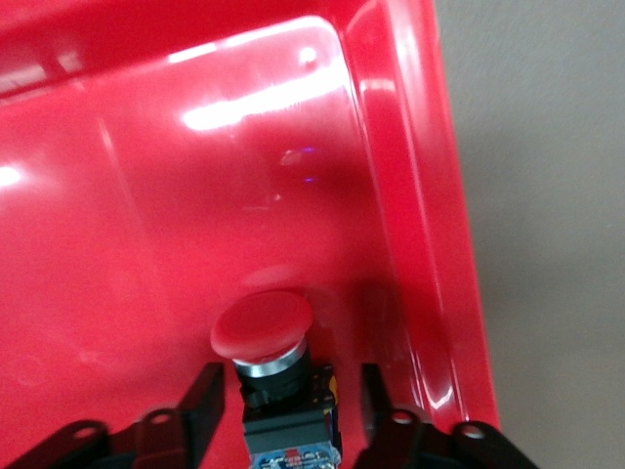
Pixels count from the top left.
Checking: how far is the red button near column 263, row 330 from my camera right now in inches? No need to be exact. 5 in
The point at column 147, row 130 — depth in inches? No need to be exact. 5 in
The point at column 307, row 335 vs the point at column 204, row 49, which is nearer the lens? The point at column 204, row 49
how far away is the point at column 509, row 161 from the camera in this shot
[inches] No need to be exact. 6 in
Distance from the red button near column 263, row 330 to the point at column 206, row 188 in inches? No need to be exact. 2 in
